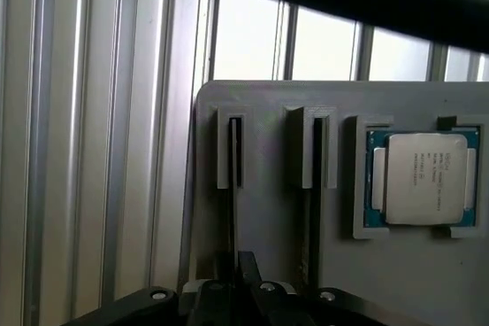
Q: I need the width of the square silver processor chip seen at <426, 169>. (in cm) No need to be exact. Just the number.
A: 4
